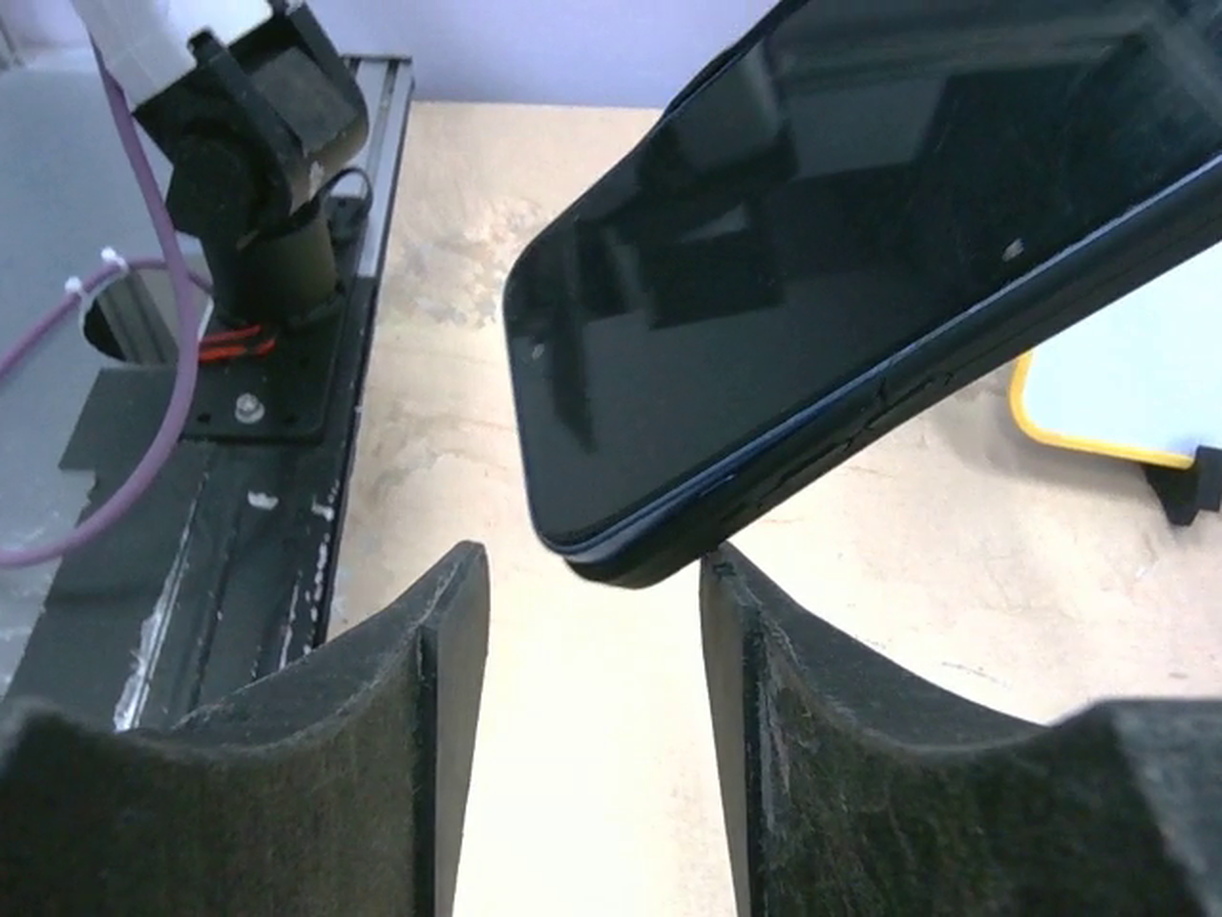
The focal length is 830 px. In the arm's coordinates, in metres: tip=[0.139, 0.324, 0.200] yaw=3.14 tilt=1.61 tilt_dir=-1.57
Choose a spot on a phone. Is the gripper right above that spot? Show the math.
Phone: pixel (934, 167)
Where the gripper would land: (594, 556)
Offset right in the picture: about 0.039 m
Offset up in the picture: about 0.009 m
Picture right, in the arm's axes = (cos(yaw), sin(yaw)) = (cos(3.14), sin(3.14)) = (-1.000, 0.002)
Picture up, in the arm's axes = (-sin(yaw), cos(yaw)) = (-0.002, -1.000)
Move = offset right * picture right + offset up * picture up = 0.039 * (-1.000, 0.002) + 0.009 * (-0.002, -1.000) = (-0.039, -0.009) m
Target = tip + move = (0.139, 0.324) + (-0.039, -0.009) = (0.100, 0.315) m
Length of the move = sqrt((-0.039)^2 + (-0.009)^2) = 0.040 m
Lined up (within 0.02 m)? 0.040 >= 0.02, so no
